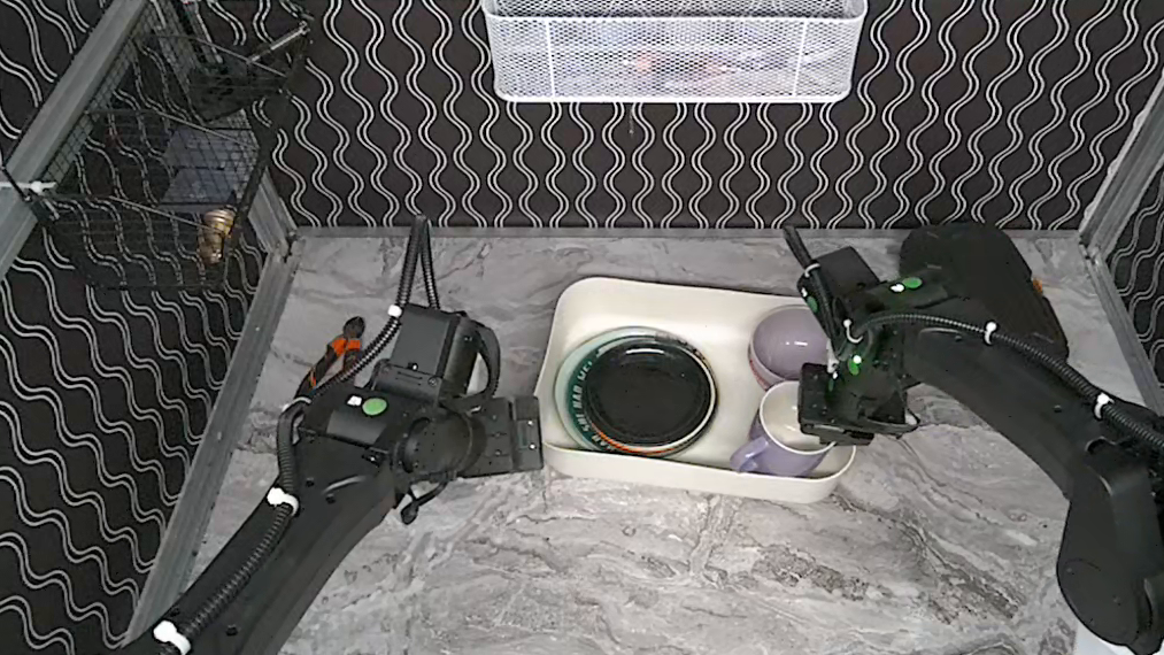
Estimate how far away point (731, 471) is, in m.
0.889
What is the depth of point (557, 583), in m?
0.907
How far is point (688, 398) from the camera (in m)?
0.991
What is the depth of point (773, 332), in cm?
101.4
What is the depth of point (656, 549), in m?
0.931
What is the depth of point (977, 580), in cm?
91.2
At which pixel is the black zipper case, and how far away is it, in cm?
(996, 267), 111.0 cm
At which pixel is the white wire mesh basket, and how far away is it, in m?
(779, 36), 0.963 m
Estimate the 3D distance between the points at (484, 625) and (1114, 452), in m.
0.622
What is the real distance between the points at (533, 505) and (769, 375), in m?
0.305
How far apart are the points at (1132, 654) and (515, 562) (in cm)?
59.1
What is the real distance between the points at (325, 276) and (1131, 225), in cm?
112.4
